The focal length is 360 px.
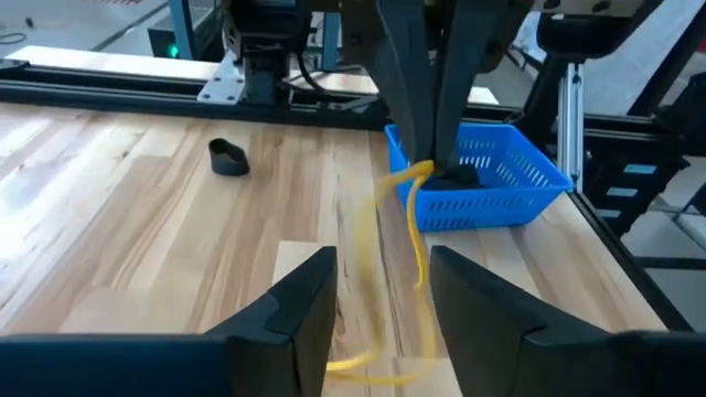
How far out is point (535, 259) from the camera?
0.325 meters

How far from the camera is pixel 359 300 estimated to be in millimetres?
274

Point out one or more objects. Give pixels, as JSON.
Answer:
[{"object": "tan-yellow rubber band", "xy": [410, 210]}, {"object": "blue basket", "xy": [484, 165]}]

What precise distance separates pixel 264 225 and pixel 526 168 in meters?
0.271

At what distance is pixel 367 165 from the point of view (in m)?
0.410

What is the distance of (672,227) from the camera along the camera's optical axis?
169.9 cm

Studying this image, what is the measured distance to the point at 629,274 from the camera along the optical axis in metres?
0.321

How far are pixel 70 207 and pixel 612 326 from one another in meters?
0.468

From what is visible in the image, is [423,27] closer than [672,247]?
Yes

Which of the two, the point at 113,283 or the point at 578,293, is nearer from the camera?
the point at 113,283

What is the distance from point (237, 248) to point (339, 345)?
0.120 meters

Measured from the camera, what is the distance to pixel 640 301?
0.299 m

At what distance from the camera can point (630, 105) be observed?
2.131 metres

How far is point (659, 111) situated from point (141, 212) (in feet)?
2.333

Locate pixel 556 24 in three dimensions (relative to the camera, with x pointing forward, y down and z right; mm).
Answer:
(167, -83, 95)

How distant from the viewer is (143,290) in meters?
0.262

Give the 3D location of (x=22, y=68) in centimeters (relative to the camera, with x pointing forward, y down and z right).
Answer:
(46.6, -17.5, -43.8)

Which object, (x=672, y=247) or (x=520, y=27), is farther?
(x=672, y=247)
